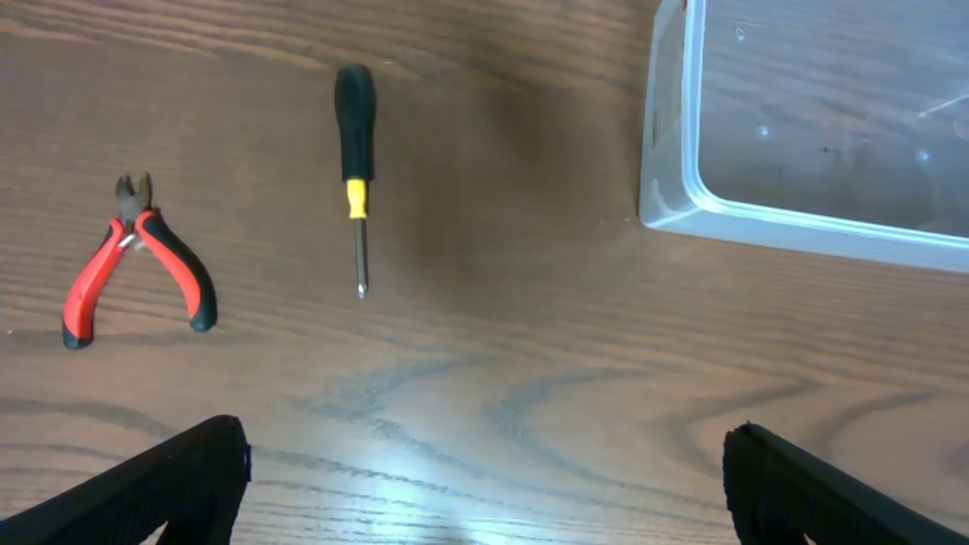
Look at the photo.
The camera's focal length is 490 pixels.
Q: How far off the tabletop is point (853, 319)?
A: 0.0 cm
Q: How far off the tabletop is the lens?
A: 31.6 cm
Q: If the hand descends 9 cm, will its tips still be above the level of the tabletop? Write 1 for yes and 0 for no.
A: 1
